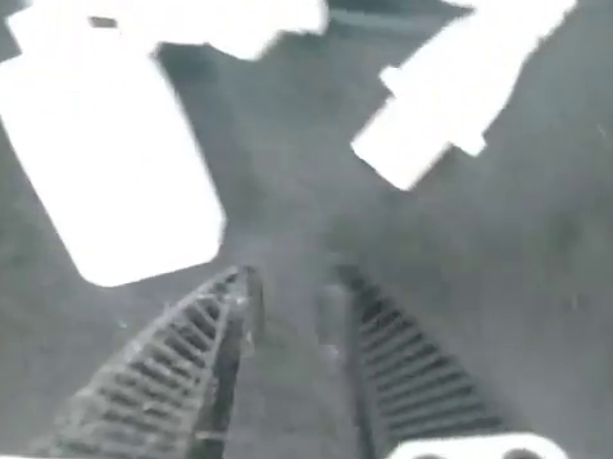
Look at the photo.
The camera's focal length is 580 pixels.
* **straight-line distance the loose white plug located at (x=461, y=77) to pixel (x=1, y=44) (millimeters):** 101
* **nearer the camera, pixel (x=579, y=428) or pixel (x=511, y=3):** pixel (x=511, y=3)
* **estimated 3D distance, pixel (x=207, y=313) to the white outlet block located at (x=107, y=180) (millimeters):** 38
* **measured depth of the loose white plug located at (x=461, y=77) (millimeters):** 121
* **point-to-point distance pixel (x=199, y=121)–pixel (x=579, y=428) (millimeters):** 140
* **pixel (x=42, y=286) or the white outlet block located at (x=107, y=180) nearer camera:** white outlet block located at (x=107, y=180)
